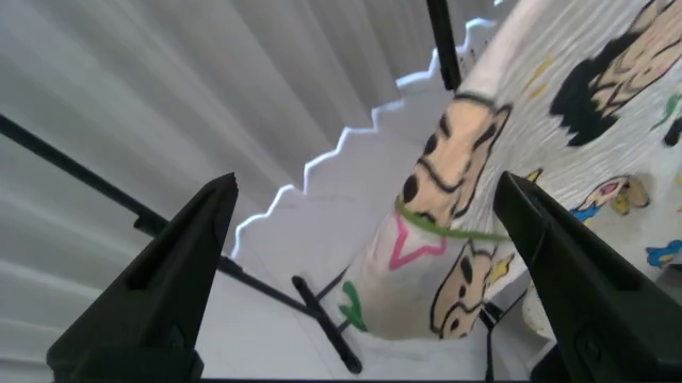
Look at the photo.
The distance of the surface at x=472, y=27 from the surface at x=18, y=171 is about 1813 millimeters.
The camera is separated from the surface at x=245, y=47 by 1107 millimeters.
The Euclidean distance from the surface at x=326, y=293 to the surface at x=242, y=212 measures 517 millimeters.
